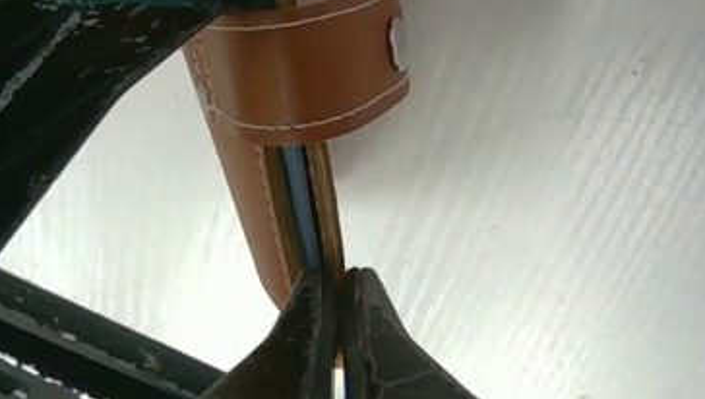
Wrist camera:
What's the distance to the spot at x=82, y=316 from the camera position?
Seen from the camera, the spot at x=82, y=316 lies at a depth of 11.4 inches.
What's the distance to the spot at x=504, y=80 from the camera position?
Seen from the camera, the spot at x=504, y=80 lies at a depth of 7.7 inches.
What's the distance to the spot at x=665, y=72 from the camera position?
Seen from the camera, the spot at x=665, y=72 lies at a depth of 7.1 inches.
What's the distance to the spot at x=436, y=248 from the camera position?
Seen from the camera, the spot at x=436, y=248 lies at a depth of 8.9 inches.
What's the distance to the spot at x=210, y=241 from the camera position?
Seen from the camera, the spot at x=210, y=241 lies at a depth of 9.9 inches.
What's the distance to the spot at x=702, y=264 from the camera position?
Seen from the camera, the spot at x=702, y=264 lies at a depth of 7.9 inches.
